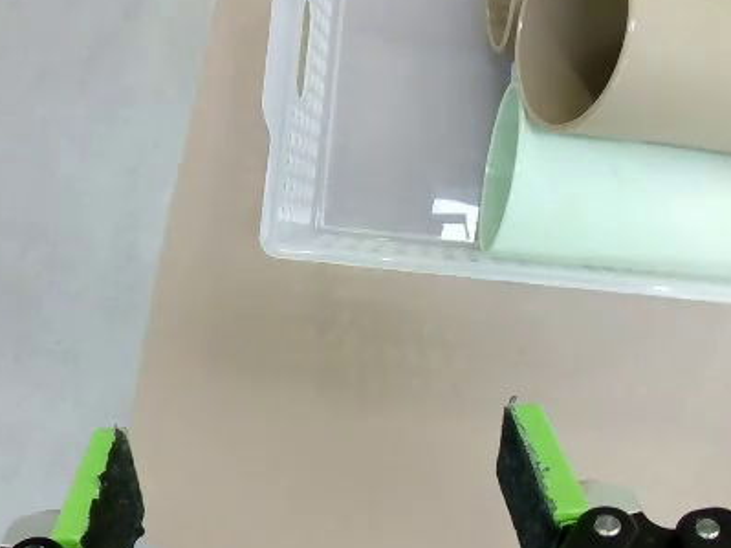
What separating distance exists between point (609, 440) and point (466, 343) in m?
0.107

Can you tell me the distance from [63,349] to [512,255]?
118.8 centimetres

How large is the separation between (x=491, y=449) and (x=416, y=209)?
147 mm

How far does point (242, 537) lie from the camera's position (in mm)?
397

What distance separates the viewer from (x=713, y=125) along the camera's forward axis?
0.253 meters

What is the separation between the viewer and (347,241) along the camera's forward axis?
36.4 cm

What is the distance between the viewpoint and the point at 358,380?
384mm

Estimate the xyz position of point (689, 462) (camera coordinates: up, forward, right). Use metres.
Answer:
(-0.117, 0.366, 0.201)

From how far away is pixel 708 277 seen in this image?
31.4 cm

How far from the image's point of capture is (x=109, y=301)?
1.245 m

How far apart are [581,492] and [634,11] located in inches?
6.79

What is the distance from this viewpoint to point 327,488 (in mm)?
390

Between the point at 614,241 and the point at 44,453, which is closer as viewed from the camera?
the point at 614,241

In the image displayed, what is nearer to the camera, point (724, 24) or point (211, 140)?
point (724, 24)

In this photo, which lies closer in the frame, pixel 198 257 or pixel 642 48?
pixel 642 48

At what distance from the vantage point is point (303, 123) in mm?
343

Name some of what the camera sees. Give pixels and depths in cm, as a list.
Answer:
- mint green cup [634,211]: 28.4 cm

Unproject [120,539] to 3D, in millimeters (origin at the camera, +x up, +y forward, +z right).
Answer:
(-51, 112, -45)
